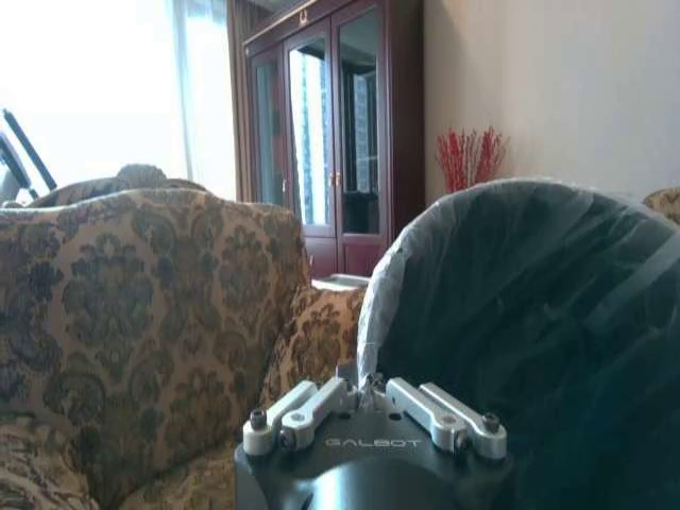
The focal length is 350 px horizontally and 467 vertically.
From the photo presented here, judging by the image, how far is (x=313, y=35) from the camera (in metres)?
2.532

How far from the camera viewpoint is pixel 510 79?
6.705 ft

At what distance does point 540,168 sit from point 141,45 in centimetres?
295.3

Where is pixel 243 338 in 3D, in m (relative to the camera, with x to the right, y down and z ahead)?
(-0.310, 0.189, 1.069)

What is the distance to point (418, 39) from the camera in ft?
7.613

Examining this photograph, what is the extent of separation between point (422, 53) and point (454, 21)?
0.242 m

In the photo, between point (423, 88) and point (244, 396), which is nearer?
point (244, 396)

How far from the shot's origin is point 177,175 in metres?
2.899

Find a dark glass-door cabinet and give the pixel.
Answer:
(329, 149)

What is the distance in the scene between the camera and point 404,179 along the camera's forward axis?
225.6 cm

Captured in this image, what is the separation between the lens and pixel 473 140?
7.069ft

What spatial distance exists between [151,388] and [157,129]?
2.424 metres

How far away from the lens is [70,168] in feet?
8.028

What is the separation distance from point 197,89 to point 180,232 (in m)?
2.405

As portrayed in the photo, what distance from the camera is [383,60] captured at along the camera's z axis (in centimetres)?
213.0

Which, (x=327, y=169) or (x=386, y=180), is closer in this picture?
(x=386, y=180)

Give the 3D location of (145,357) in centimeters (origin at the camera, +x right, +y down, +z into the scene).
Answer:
(-50.5, 19.2, 87.3)

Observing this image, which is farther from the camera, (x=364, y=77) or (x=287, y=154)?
(x=287, y=154)
